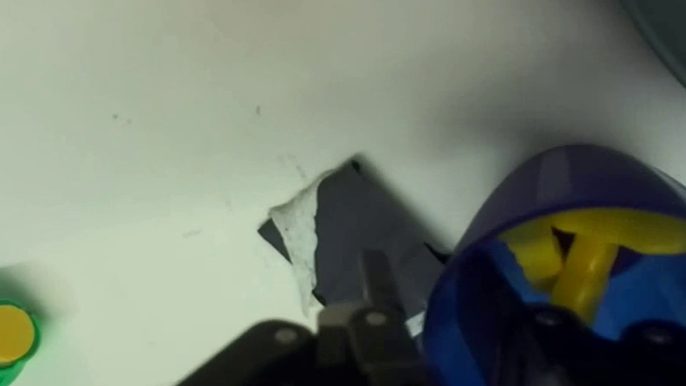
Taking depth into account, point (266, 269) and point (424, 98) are 0.094 m apart.
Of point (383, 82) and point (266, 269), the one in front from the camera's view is point (383, 82).
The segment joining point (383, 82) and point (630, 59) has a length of 0.073 m.
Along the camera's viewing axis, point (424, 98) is 0.210 m out.
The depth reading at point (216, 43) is 0.221 m.
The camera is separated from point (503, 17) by 0.195 m.
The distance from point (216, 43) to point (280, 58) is 0.024 m.
